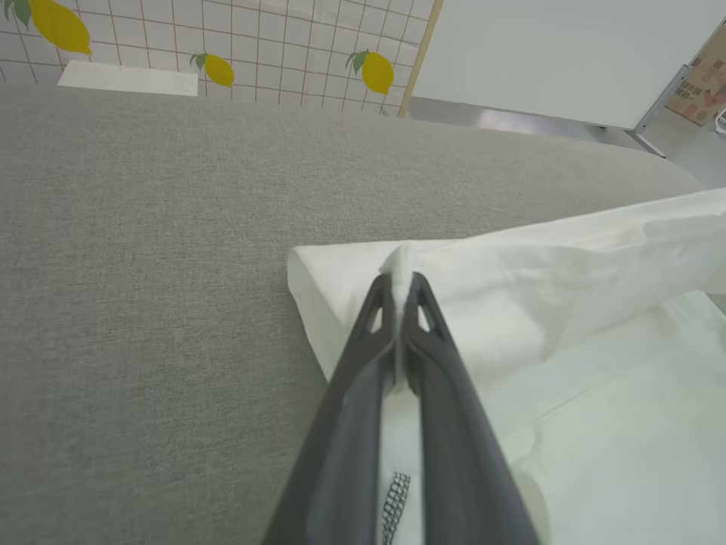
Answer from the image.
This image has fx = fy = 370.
Point column 53, row 478 has a depth from the camera of five inches.
Between point column 246, row 94 and point column 105, row 193, the more distant from the lens is point column 246, row 94.
The camera is separated from point column 224, row 63 by twenty-nine inches.
